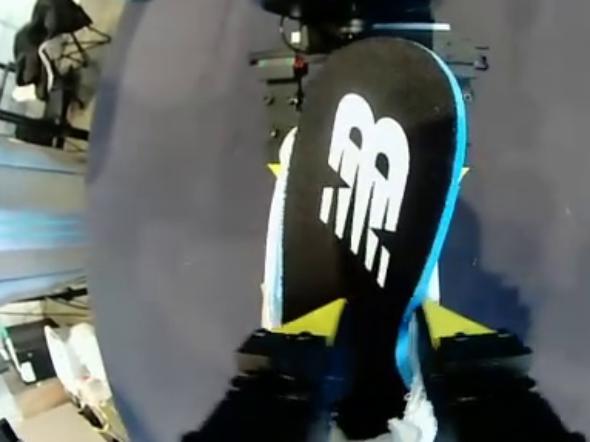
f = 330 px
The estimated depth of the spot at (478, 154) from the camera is 20 centimetres.
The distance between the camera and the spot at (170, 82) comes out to 31 centimetres.
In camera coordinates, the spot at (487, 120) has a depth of 19 centimetres.
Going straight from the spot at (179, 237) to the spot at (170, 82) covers 16 centimetres.
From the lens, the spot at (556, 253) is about 17 centimetres away.
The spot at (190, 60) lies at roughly 30 centimetres from the camera.
